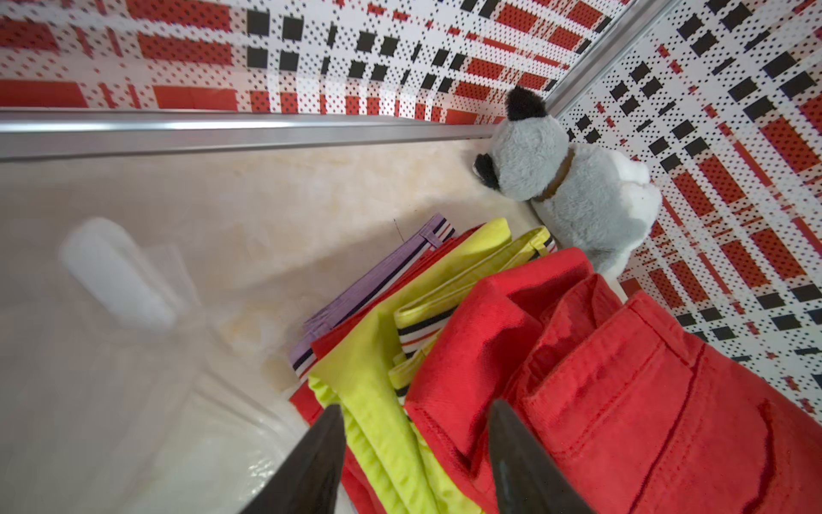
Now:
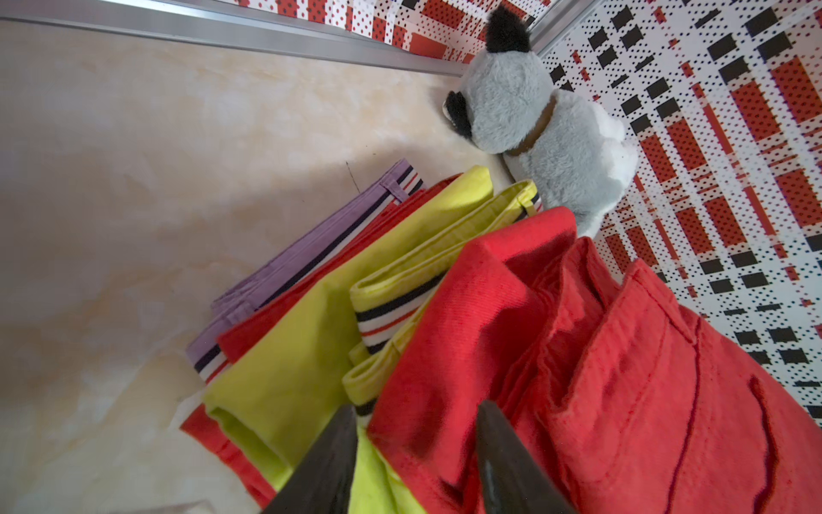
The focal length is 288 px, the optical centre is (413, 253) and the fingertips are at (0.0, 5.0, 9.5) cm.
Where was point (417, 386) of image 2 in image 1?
[436, 380]
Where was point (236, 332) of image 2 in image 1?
[320, 341]
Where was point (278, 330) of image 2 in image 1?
[345, 341]
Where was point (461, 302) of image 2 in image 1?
[468, 322]
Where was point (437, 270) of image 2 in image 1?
[458, 300]
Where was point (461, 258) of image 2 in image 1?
[472, 291]
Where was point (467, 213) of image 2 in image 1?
[486, 256]
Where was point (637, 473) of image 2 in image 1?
[604, 455]
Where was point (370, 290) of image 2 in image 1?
[406, 314]
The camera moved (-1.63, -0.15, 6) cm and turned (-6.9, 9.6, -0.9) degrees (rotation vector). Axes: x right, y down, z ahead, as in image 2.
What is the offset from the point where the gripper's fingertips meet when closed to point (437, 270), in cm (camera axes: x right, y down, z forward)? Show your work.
Match in image 1: (458, 300)
Lens distortion: small
Without the rotation = (458, 300) rotated by (6.9, -9.6, 0.9) degrees = (409, 265)
Shift in x = 409 − 437 = -28 px
Pixels from centre = 409 − 413 = -4 px
Depth = (focal length × move right − pixels from centre × move ahead) / shift = (288 × (-1.63) − (-4) × 6) / (-28) = (-469.44 − (-24)) / (-28) = -445.44 / (-28) = 15.9 cm
Right of the camera = (x − centre x) × depth / focal length = (437 − 413) × 15.9 / 288 = 1.3 cm
Down from the camera = (y − centre y) × depth / focal length = (270 − 253) × 15.9 / 288 = 0.9 cm
Offset = (right, down, depth) − fingertips = (1.3, 0.9, 15.9) − (0.0, 5.0, 9.5) = (1.3, -4.1, 6.4) cm
If I closed now, would that point be between the fingertips? no
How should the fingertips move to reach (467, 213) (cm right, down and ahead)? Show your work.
Match in image 1: (486, 256)
Lens distortion: small
Without the rotation = (486, 256) rotated by (6.9, -9.6, 0.9) degrees = (437, 222)
Shift in x = 437 − 467 = -30 px
Pixels from centre = 437 − 413 = 24 px
Depth = (focal length × move right − pixels from centre × move ahead) / shift = (288 × (-1.63) − 24 × 6) / (-30) = (-469.44 − 144) / (-30) = -613.44 / (-30) = 20.4 cm
Right of the camera = (x − centre x) × depth / focal length = (467 − 413) × 20.4 / 288 = 3.8 cm
Down from the camera = (y − centre y) × depth / focal length = (213 − 253) × 20.4 / 288 = -2.8 cm
Offset = (right, down, depth) − fingertips = (3.8, -2.8, 20.4) − (0.0, 5.0, 9.5) = (3.8, -7.8, 10.9) cm
If I closed now, would that point be between the fingertips? no
